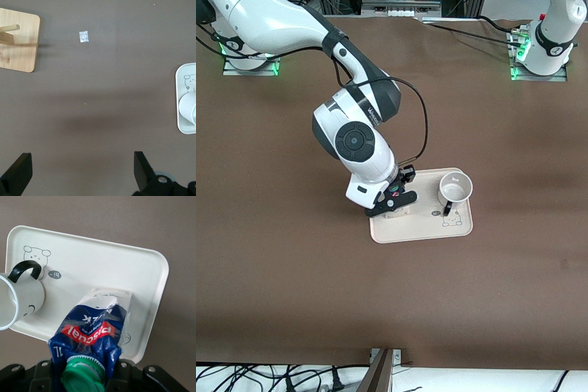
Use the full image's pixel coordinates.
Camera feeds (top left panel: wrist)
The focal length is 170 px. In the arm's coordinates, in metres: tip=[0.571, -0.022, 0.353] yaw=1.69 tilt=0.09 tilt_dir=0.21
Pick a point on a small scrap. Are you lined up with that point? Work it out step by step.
Small scrap: at (83, 36)
Where the gripper would land: (90, 89)
Gap right in the picture ≈ -0.014 m
Gap up in the picture ≈ 0.152 m
Picture right, in the arm's axes = (cos(yaw), sin(yaw)) = (cos(1.69), sin(1.69)) = (-0.119, 0.993)
Picture up, in the arm's axes = (-sin(yaw), cos(yaw)) = (-0.993, -0.119)
Move = gap right × picture right + gap up × picture up = -0.014 × (-0.119, 0.993) + 0.152 × (-0.993, -0.119) = (-0.149, -0.032) m
Target = tip + move = (0.571, -0.022) + (-0.149, -0.032) = (0.422, -0.054) m
Distance to move = √((-0.149)² + (-0.032)²) = 0.152 m
Lined up (within 0.02 m)? 0.152 ≥ 0.02, so no
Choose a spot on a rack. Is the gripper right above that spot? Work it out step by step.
Rack: at (8, 43)
Where the gripper would land: (90, 89)
Gap right in the picture ≈ -0.215 m
Gap up in the picture ≈ 0.137 m
Picture right, in the arm's axes = (cos(yaw), sin(yaw)) = (cos(1.69), sin(1.69)) = (-0.119, 0.993)
Picture up, in the arm's axes = (-sin(yaw), cos(yaw)) = (-0.993, -0.119)
Move = gap right × picture right + gap up × picture up = -0.215 × (-0.119, 0.993) + 0.137 × (-0.993, -0.119) = (-0.110, -0.230) m
Target = tip + move = (0.571, -0.022) + (-0.110, -0.230) = (0.461, -0.252) m
Distance to move = √((-0.110)² + (-0.230)²) = 0.255 m
Lined up (within 0.02 m)? 0.255 ≥ 0.02, so no
